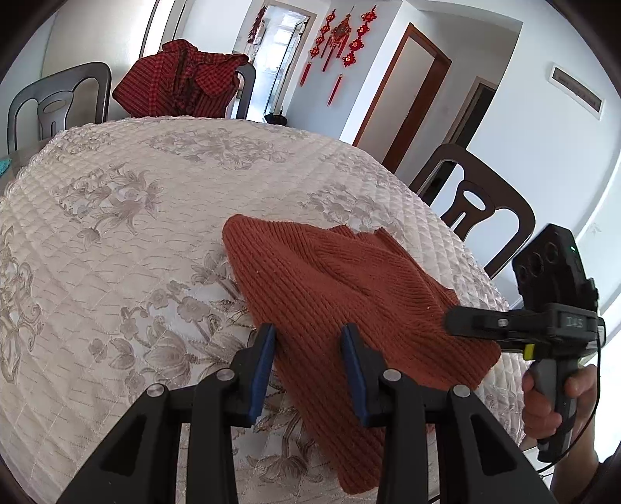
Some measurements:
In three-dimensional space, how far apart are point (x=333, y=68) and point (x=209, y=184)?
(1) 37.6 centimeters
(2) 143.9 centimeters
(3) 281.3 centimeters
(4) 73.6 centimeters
3
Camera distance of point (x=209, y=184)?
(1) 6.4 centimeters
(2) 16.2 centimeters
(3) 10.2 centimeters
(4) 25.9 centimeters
4
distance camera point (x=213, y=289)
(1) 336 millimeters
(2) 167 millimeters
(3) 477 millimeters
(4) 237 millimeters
2
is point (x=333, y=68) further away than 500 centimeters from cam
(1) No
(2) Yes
1
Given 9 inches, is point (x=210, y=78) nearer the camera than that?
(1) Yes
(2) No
2
